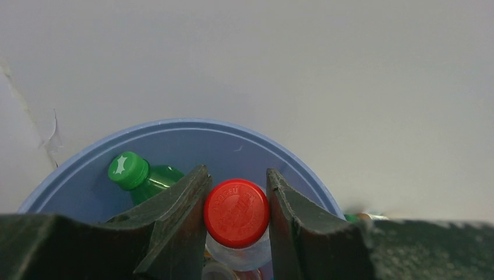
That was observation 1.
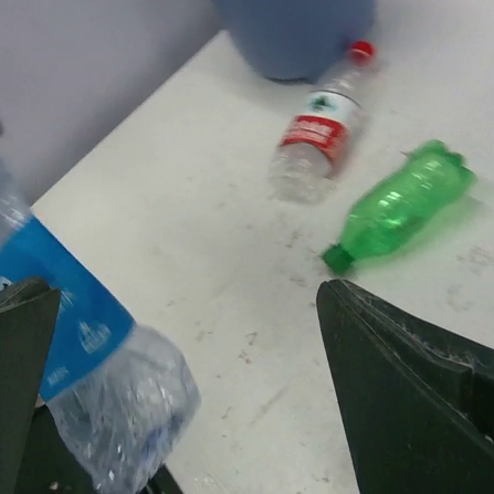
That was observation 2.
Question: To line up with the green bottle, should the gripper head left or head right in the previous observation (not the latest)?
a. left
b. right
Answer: a.

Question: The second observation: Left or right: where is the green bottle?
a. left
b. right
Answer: b.

